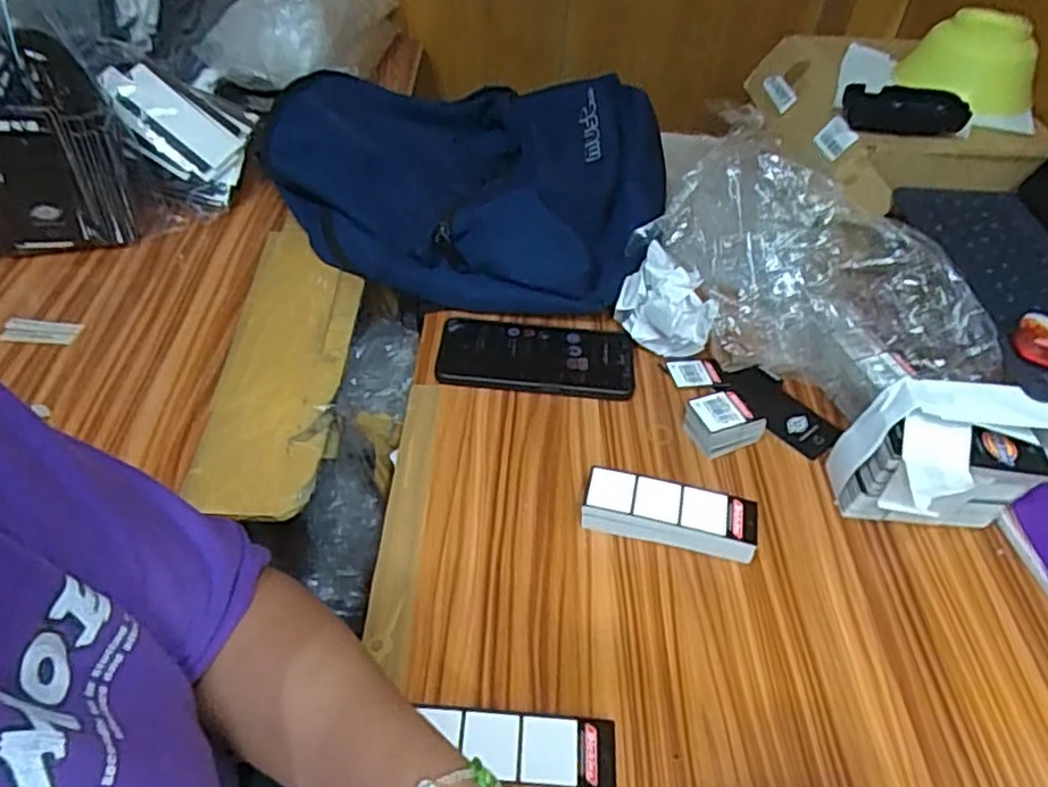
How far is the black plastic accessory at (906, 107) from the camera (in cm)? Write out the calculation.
Edge pixels: (841, 107), (971, 116)
Real span across the line of sight ≈ 12.4 cm
Span in the image = √((971 − 841)² + (116 − 107)²) = 130 px
Focal length ≈ 700 px
Depth = focal length × real span ÷ span in the image = 700 × 12.4 ÷ 130 = 66.8 cm
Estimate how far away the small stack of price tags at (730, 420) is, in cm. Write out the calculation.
Edge pixels: (695, 445), (764, 418)
Real span across the line of sight ≈ 6.0 cm
Span in the image = √((764 − 695)² + (445 − 418)²) = 74 px
Depth = focal length × real span ÷ span in the image = 700 × 6.0 ÷ 74 = 56.8 cm
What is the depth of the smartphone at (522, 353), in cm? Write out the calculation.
Edge pixels: (438, 348), (634, 367)
Real span across the line of sight ≈ 17.5 cm
Span in the image = √((634 − 438)² + (367 − 348)²) = 197 px
Depth = focal length × real span ÷ span in the image = 700 × 17.5 ÷ 197 = 62.2 cm
